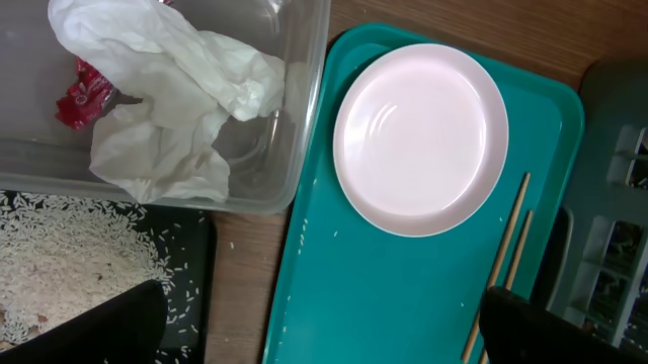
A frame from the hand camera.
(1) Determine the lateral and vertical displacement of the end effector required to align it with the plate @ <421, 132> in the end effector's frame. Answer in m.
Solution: It's 0.098 m right and 0.028 m down in the gripper's frame.
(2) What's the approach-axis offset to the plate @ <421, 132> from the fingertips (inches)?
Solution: The plate @ <421, 132>: 9.8 in.
